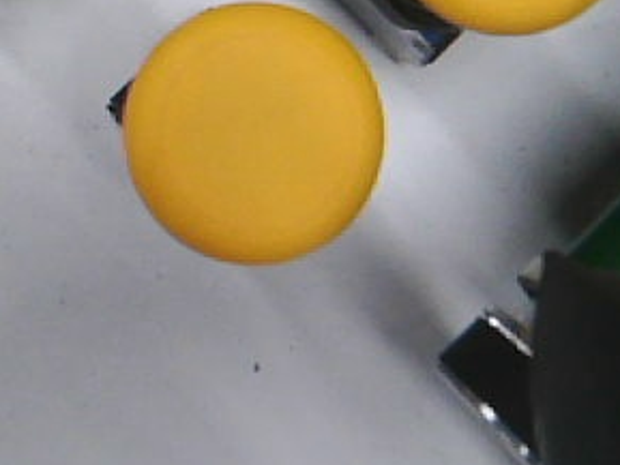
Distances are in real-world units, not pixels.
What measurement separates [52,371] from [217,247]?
0.286 ft

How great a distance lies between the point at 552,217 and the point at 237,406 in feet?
0.27

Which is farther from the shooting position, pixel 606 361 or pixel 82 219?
pixel 82 219

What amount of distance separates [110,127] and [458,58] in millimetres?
78

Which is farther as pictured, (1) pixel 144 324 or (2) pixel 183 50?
(1) pixel 144 324

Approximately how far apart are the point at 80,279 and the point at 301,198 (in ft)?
0.28

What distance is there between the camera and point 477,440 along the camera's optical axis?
0.25 metres

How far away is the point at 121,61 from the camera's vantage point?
0.732 feet

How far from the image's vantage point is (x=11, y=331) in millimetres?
226

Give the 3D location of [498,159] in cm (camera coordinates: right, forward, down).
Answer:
(4.2, 23.9, -1.6)

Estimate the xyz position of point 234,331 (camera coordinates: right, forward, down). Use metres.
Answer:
(-0.017, 0.234, 0.021)

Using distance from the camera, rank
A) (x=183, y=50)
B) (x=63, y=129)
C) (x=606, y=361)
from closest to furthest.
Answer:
(x=606, y=361), (x=183, y=50), (x=63, y=129)

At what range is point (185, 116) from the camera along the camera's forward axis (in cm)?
15.3

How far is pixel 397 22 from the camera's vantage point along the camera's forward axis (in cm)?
20.6

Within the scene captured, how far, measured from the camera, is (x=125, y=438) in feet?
0.76

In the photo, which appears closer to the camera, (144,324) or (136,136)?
(136,136)

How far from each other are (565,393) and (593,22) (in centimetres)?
14.4

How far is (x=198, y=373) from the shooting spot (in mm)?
234

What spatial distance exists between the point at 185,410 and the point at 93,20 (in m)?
0.09

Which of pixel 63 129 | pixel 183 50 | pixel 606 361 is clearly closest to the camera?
pixel 606 361

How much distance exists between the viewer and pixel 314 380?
0.783ft

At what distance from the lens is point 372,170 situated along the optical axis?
0.16 m

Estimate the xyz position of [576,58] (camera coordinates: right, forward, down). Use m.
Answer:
(0.059, 0.239, -0.039)
